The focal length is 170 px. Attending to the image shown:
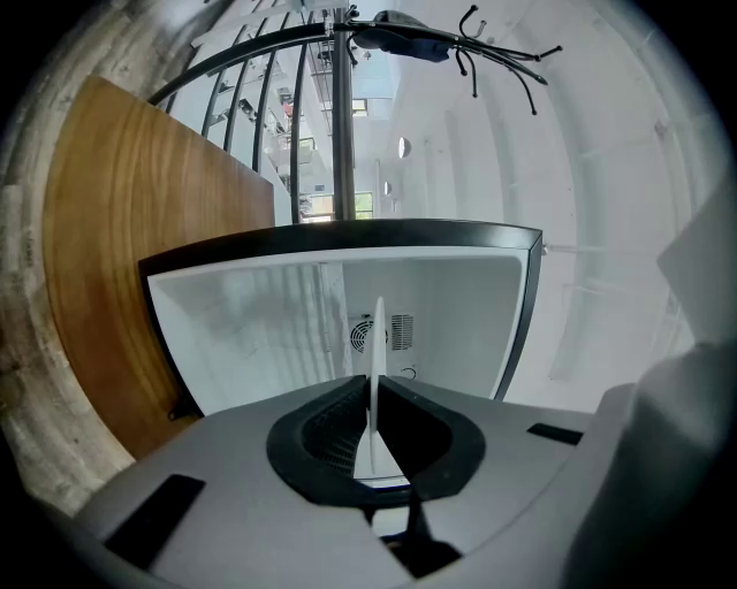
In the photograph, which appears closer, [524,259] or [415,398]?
[415,398]

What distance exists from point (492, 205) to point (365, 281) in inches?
171.18

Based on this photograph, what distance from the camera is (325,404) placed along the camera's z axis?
66mm

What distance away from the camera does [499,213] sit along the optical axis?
3.019 metres

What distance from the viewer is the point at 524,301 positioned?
174mm

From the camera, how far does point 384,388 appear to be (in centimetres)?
8.6

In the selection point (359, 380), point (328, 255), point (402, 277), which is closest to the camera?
point (359, 380)

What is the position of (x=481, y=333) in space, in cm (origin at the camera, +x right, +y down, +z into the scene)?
(17.0, 5.8, 23.2)

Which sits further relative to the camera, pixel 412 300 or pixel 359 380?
pixel 412 300

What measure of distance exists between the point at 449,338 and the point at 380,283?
0.592 feet

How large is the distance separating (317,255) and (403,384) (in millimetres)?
117

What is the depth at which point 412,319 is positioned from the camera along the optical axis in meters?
0.390

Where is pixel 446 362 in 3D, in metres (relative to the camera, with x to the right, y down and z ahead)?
(0.156, 0.138, 0.321)

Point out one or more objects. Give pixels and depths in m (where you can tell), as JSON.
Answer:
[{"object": "coat rack", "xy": [438, 40]}, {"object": "wooden panel", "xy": [126, 266]}, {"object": "small fridge", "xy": [461, 310], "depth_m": 0.278}]

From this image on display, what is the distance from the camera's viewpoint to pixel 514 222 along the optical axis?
2.743m

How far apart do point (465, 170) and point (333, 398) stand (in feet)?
17.161

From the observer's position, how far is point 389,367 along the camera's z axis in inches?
16.16

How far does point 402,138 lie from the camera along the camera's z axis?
380.6 centimetres
